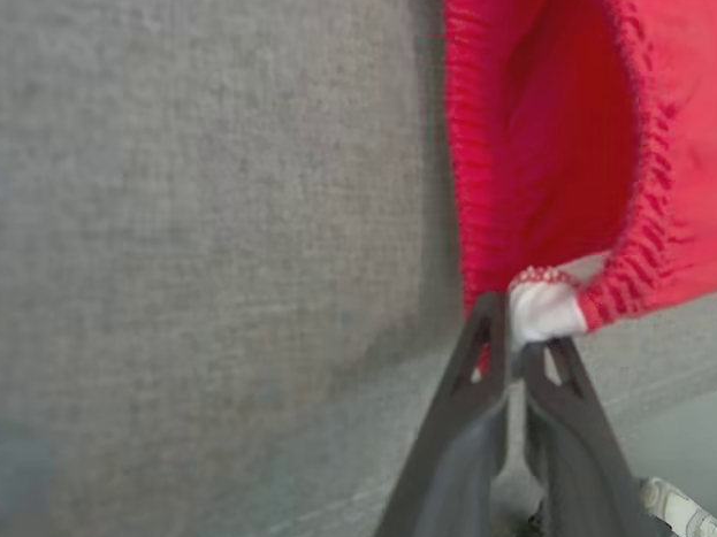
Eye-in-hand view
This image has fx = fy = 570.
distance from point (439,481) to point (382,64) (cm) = 8.3
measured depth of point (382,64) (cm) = 11.5
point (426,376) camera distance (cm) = 12.4
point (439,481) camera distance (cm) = 6.7
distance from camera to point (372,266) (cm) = 11.5
